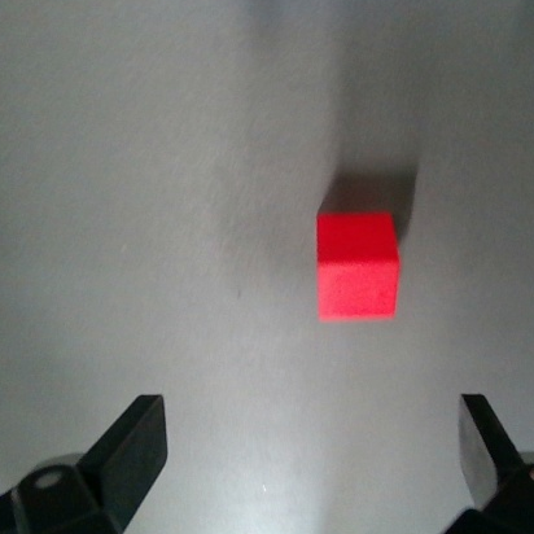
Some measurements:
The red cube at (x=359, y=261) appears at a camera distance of 20.5 centimeters.
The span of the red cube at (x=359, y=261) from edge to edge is 3.3 centimeters.
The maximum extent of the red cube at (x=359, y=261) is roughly 4.8 centimeters.
